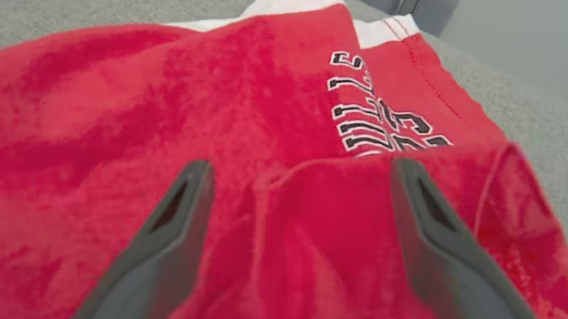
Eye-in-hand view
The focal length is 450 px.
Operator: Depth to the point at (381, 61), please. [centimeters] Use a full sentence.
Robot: The camera is separated from the point at (381, 61) by 23.5cm.
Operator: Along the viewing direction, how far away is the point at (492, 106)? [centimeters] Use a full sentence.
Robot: Along the camera's viewing axis, the point at (492, 106) is 23.8cm out.
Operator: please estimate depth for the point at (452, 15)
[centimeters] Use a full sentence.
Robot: Looking through the camera, the point at (452, 15) is about 53.8cm away.
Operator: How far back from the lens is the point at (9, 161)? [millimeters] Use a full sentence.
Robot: The estimated depth of the point at (9, 161) from the camera is 134mm.
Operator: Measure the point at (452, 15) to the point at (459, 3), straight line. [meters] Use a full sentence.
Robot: Going straight from the point at (452, 15) to the point at (459, 3) covers 0.018m.
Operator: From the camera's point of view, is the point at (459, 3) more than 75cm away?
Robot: nope
